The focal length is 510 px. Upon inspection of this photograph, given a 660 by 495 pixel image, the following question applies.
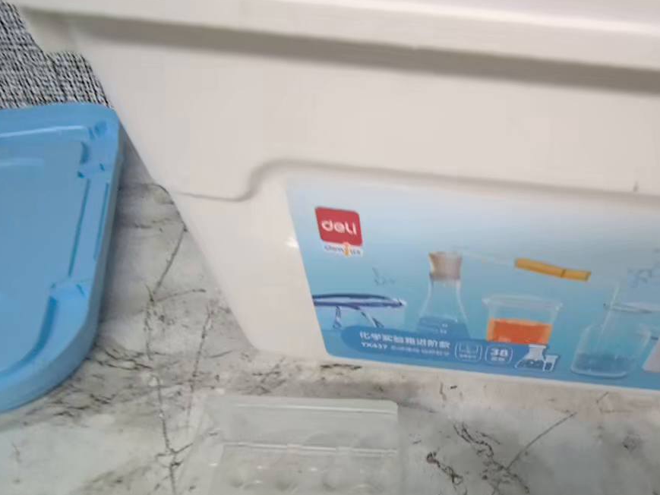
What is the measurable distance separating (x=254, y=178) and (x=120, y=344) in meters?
0.152

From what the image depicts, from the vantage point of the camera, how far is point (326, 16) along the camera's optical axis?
0.124m

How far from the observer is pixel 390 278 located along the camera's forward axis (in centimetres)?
19.3

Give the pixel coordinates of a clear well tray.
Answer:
(305, 481)

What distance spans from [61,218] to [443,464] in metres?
0.266

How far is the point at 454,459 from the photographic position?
215 millimetres

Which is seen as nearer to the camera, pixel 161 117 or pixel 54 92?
pixel 161 117

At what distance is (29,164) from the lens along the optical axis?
1.333 feet

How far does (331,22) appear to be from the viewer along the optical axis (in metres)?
0.124

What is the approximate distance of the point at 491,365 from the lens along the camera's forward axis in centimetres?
21.9

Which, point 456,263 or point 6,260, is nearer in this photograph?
point 456,263

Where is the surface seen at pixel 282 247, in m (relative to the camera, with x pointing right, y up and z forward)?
(-0.015, 0.000, 0.198)

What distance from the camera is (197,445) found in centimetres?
24.2

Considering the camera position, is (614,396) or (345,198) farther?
(614,396)

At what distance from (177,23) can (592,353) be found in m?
0.178

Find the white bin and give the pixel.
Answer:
[541,111]

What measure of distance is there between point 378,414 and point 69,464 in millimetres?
130

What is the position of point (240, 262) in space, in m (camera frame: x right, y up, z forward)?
(-0.032, -0.006, 0.213)

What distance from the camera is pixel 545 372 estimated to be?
213 millimetres
